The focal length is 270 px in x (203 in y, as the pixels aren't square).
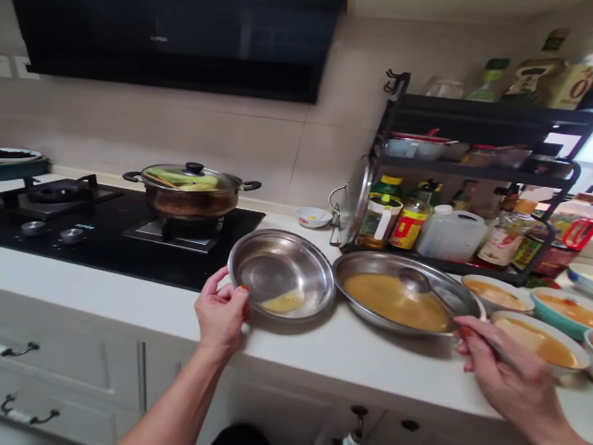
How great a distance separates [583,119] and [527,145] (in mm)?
117

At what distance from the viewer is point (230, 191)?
63.0 cm

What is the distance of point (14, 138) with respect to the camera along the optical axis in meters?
1.095

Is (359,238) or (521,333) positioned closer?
(521,333)

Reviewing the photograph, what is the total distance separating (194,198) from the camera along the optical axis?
0.587m

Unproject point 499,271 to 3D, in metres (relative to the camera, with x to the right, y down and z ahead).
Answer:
(0.480, 0.144, 0.727)

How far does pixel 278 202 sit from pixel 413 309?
0.554m

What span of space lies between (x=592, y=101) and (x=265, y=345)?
91.5 cm

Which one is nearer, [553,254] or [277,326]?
[277,326]

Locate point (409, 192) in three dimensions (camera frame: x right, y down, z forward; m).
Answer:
(0.331, -0.123, 0.836)

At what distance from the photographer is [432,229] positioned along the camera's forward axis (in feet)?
2.356

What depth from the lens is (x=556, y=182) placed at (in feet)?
2.134

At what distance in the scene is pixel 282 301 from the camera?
524mm

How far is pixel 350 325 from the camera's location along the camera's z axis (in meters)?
0.507

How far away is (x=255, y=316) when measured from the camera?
1.544ft

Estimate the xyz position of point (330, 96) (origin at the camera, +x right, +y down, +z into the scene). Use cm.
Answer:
(9.3, -46.1, 71.1)

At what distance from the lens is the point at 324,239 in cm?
80.2

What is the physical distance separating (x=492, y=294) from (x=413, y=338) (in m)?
0.226

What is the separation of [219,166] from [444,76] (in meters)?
0.782

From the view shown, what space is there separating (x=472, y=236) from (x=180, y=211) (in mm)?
695

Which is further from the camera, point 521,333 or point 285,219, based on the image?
point 285,219
